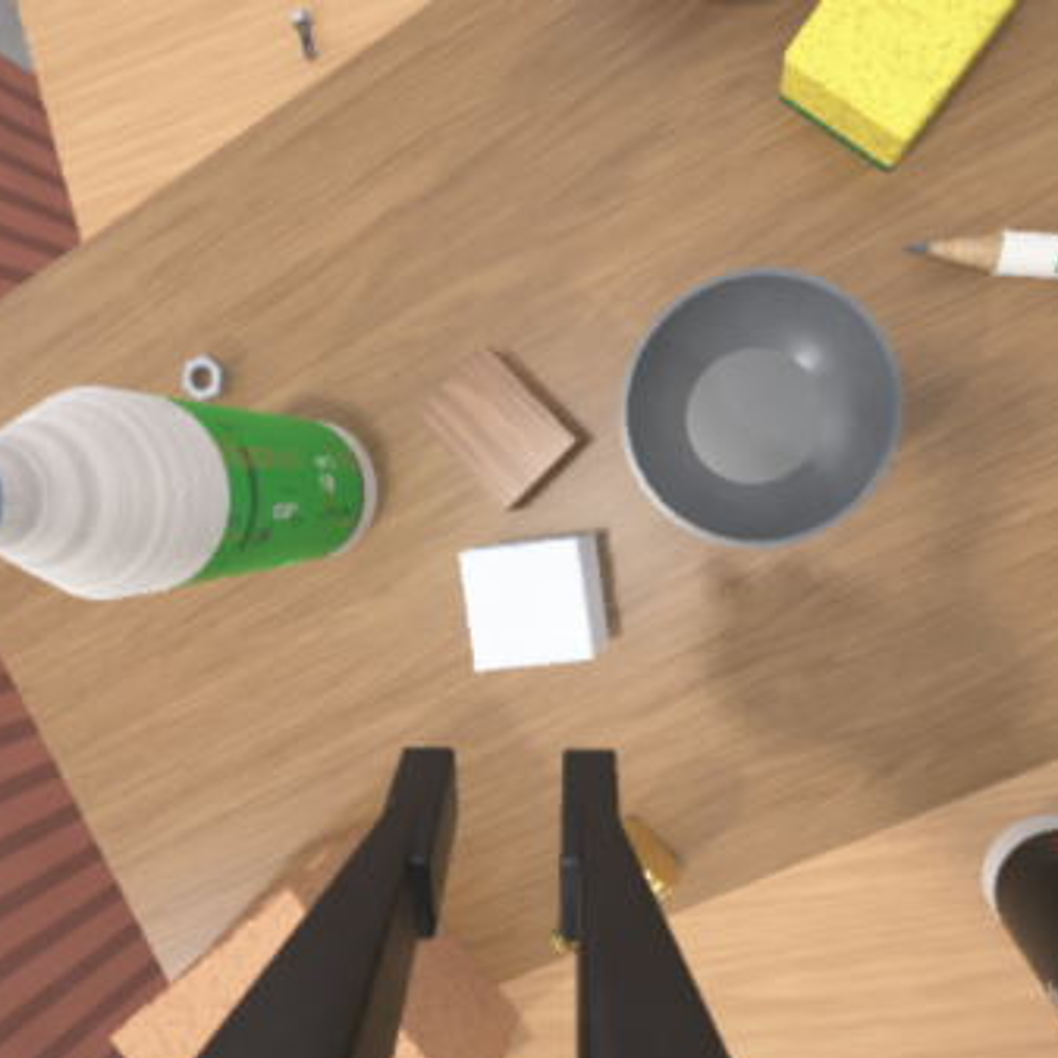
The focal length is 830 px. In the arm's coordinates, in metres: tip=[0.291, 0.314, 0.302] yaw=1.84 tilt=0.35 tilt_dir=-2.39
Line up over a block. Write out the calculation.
Block: pixel (535, 601)
Going straight down, the gripper lands at: (649, 582)
Error right in the image ~ -0.043 m
Error up in the image ~ -0.003 m
Image right, in the arm's axes = (cos(yaw), sin(yaw)) = (cos(1.84), sin(1.84)) = (-0.266, 0.964)
Image up, in the arm's axes = (-sin(yaw), cos(yaw)) = (-0.964, -0.266)
Move = error right * image right + error up * image up = -0.043 * (-0.266, 0.964) + (-0.003) * (-0.964, -0.266) = (0.014, -0.041) m
New position = tip + move = (0.291, 0.314) + (0.014, -0.041) = (0.305, 0.273) m
Length of the move = sqrt(0.014**2 + (-0.041)**2) = 0.043 m
Lined up before moving (within 0.02 m)? 0.043 >= 0.02, so no
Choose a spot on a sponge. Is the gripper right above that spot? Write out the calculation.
Sponge: pixel (883, 67)
Going straight down, the gripper lands at: (649, 582)
Error right in the image ~ 0.090 m
Error up in the image ~ 0.205 m
Image right, in the arm's axes = (cos(yaw), sin(yaw)) = (cos(1.84), sin(1.84)) = (-0.266, 0.964)
Image up, in the arm's axes = (-sin(yaw), cos(yaw)) = (-0.964, -0.266)
Move = error right * image right + error up * image up = 0.090 * (-0.266, 0.964) + 0.205 * (-0.964, -0.266) = (-0.222, 0.032) m
New position = tip + move = (0.291, 0.314) + (-0.222, 0.032) = (0.069, 0.346) m
Length of the move = sqrt((-0.222)**2 + 0.032**2) = 0.224 m
Lined up (within 0.02 m)? 0.224 >= 0.02, so no
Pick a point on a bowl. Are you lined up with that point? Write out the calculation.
Bowl: pixel (761, 406)
Going straight down, the gripper lands at: (649, 582)
Error right in the image ~ 0.049 m
Error up in the image ~ 0.081 m
Image right, in the arm's axes = (cos(yaw), sin(yaw)) = (cos(1.84), sin(1.84)) = (-0.266, 0.964)
Image up, in the arm's axes = (-sin(yaw), cos(yaw)) = (-0.964, -0.266)
Move = error right * image right + error up * image up = 0.049 * (-0.266, 0.964) + 0.081 * (-0.964, -0.266) = (-0.091, 0.026) m
New position = tip + move = (0.291, 0.314) + (-0.091, 0.026) = (0.200, 0.340) m
Length of the move = sqrt((-0.091)**2 + 0.026**2) = 0.095 m
Lined up (within 0.02 m)? 0.095 >= 0.02, so no
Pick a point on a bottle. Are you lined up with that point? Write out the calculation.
Bottle: pixel (127, 491)
Going straight down, the gripper lands at: (649, 582)
Error right in the image ~ -0.144 m
Error up in the image ~ 0.044 m
Image right, in the arm's axes = (cos(yaw), sin(yaw)) = (cos(1.84), sin(1.84)) = (-0.266, 0.964)
Image up, in the arm's axes = (-sin(yaw), cos(yaw)) = (-0.964, -0.266)
Move = error right * image right + error up * image up = -0.144 * (-0.266, 0.964) + 0.044 * (-0.964, -0.266) = (-0.004, -0.151) m
New position = tip + move = (0.291, 0.314) + (-0.004, -0.151) = (0.287, 0.163) m
Length of the move = sqrt((-0.004)**2 + (-0.151)**2) = 0.151 m
Lined up (within 0.02 m)? 0.151 >= 0.02, so no
